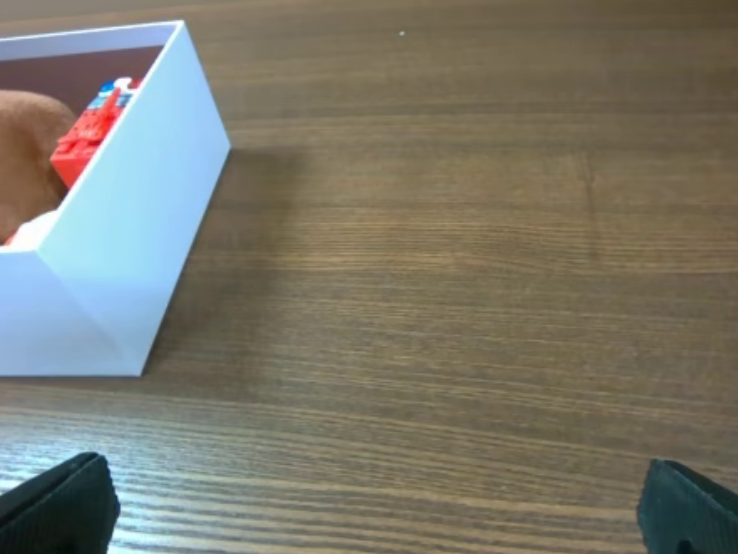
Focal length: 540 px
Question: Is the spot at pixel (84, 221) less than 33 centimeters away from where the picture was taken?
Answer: yes

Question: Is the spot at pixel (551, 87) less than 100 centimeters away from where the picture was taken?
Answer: yes

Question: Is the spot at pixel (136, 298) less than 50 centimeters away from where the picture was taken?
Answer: yes

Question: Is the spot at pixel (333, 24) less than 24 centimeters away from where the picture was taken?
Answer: no

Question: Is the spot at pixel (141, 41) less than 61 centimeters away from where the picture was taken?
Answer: yes

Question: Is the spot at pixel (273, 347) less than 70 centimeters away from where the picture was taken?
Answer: yes

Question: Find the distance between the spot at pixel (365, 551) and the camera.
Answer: 20.2 centimeters

